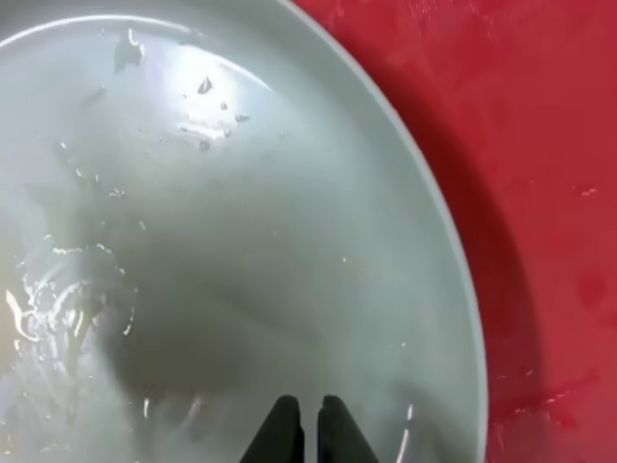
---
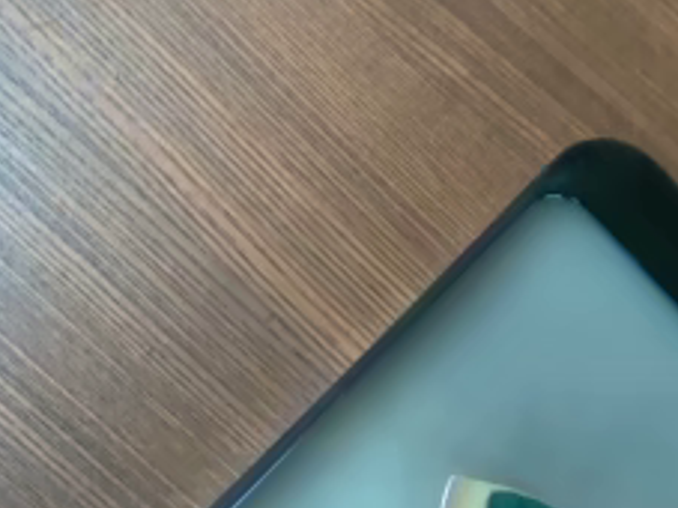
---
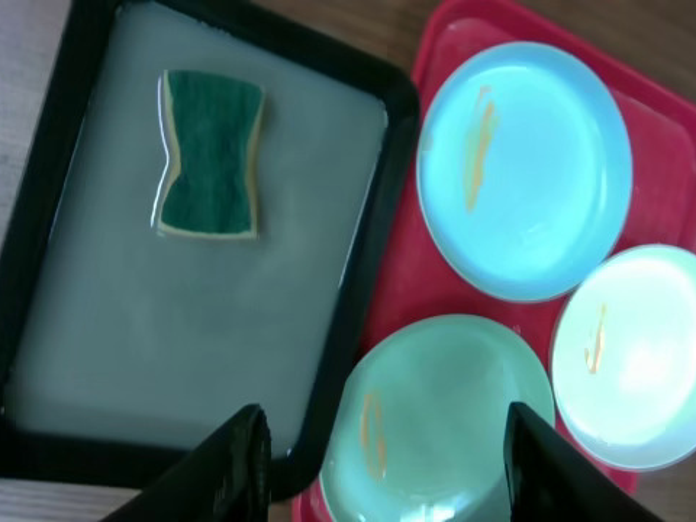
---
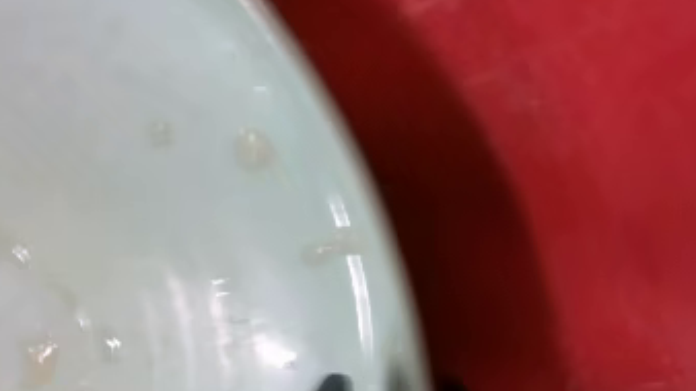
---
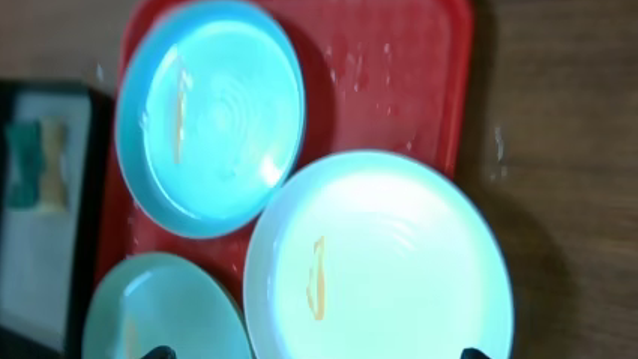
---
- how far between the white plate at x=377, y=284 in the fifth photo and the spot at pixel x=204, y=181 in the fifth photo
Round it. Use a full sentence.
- The white plate at x=377, y=284 in the fifth photo and the spot at pixel x=204, y=181 in the fifth photo sit about 16 centimetres from each other.
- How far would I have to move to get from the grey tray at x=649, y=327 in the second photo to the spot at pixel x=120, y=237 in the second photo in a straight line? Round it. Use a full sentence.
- From the grey tray at x=649, y=327 in the second photo to the spot at pixel x=120, y=237 in the second photo it is 18 centimetres.
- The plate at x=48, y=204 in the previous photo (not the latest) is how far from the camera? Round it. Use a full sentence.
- The estimated depth of the plate at x=48, y=204 in the previous photo (not the latest) from the camera is 12 centimetres.
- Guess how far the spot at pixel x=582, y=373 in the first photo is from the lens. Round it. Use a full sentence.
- The depth of the spot at pixel x=582, y=373 in the first photo is 10 centimetres.
